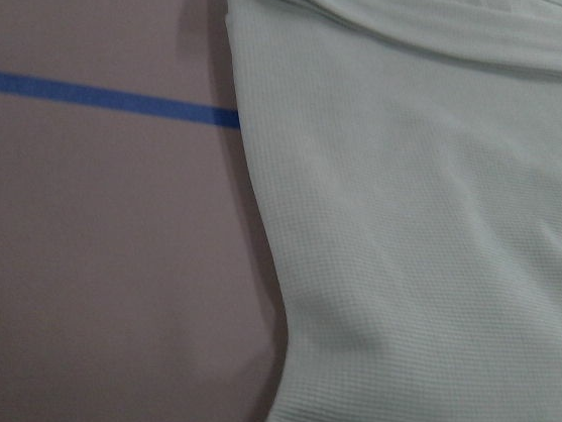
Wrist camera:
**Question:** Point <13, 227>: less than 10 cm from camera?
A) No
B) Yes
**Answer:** A

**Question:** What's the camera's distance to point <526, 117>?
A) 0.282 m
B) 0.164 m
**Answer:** A

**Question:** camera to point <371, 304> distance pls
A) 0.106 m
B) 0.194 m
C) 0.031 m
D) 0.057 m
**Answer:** B

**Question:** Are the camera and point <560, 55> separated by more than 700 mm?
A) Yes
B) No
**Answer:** B

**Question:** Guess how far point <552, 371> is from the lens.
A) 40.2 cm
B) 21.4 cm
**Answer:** B

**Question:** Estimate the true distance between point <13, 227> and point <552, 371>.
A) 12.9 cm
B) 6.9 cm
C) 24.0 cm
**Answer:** C

